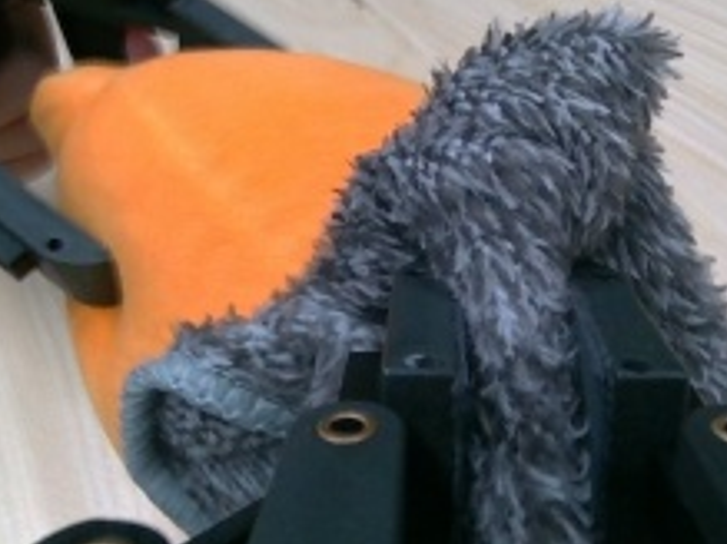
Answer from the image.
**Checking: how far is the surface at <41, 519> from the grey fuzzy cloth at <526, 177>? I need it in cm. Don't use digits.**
nineteen centimetres

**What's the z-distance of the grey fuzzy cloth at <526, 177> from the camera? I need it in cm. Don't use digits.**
nine centimetres

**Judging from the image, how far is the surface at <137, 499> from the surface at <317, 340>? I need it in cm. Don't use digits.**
fifteen centimetres

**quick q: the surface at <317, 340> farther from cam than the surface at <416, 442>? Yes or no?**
yes

